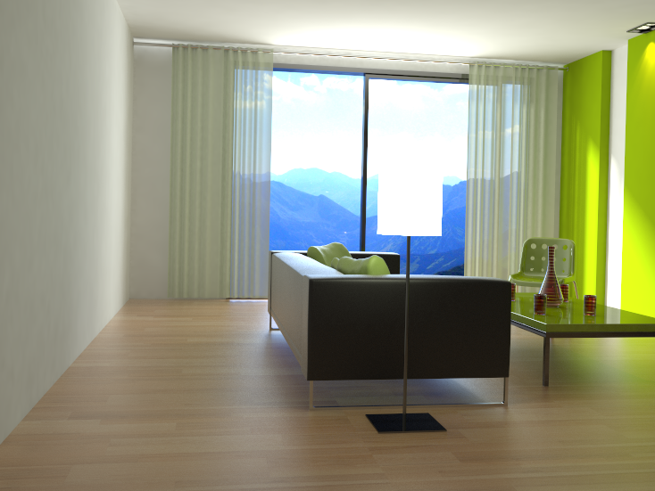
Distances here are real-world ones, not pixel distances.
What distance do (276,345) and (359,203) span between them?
9.34m

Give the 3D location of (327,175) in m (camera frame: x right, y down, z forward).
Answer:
(-0.01, -1.29, 14.65)

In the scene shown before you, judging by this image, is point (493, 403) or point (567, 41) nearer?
point (493, 403)

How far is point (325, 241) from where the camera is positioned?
14695 mm

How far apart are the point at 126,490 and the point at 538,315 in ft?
9.25

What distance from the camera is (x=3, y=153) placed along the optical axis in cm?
309

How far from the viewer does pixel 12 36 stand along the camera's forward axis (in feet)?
10.4

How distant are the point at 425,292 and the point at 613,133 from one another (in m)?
4.87

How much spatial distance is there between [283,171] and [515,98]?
21.7ft

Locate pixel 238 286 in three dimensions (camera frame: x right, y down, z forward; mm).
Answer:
(-913, 421, 8212)

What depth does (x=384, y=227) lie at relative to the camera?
344 cm

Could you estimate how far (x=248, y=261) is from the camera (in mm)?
8200

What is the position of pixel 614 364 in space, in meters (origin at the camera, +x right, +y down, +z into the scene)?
(1.85, 0.76, 5.06)

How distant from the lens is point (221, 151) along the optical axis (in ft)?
26.4

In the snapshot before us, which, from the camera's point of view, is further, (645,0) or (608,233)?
(608,233)

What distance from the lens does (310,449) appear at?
10.3 feet

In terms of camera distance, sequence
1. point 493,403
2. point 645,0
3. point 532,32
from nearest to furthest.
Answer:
point 493,403, point 645,0, point 532,32

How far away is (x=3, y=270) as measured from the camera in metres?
3.14

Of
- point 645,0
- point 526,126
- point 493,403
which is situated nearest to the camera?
point 493,403

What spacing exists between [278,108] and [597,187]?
769 centimetres

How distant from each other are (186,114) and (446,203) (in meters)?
7.54

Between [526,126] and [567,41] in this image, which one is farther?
[526,126]

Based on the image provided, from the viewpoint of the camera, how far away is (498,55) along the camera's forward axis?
828 cm
